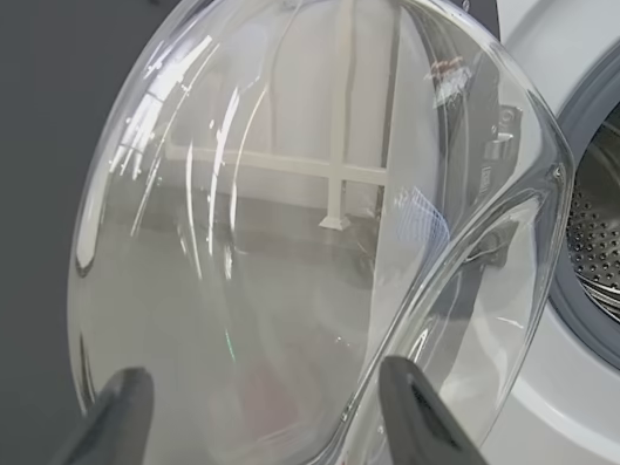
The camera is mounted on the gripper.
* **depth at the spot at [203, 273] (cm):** 18.7
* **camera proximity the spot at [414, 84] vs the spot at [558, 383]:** spot at [414, 84]
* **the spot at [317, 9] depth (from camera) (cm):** 21.2
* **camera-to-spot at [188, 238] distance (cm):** 18.4
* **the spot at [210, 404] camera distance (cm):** 18.8
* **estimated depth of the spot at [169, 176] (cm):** 18.0
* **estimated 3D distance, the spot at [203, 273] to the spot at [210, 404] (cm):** 4.4
